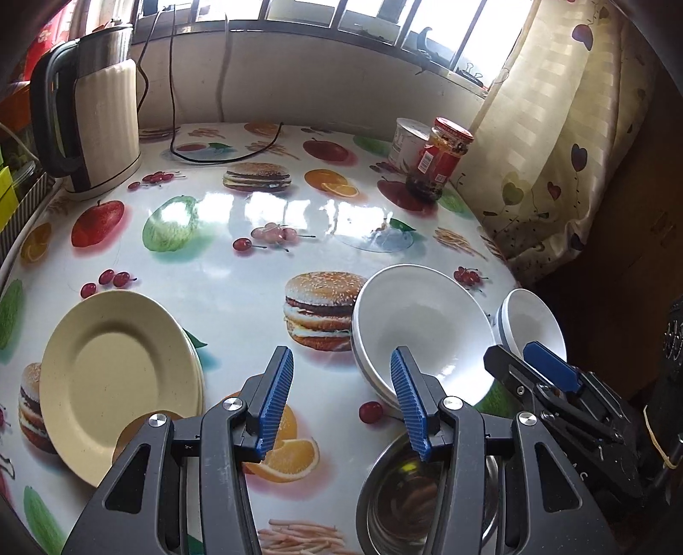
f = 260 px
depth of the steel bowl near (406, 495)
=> Around 5.9in
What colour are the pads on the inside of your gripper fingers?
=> The pads on my gripper fingers are blue.
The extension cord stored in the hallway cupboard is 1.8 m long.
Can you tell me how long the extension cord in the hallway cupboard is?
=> The extension cord in the hallway cupboard is 1.8 m long.
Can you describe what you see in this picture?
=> I see a food-patterned table holding a kettle, plates, bowls, a jar and a tub, with a window and a curtain behind it and gripper fingers in the foreground.
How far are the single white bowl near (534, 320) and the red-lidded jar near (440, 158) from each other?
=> Around 10.2in
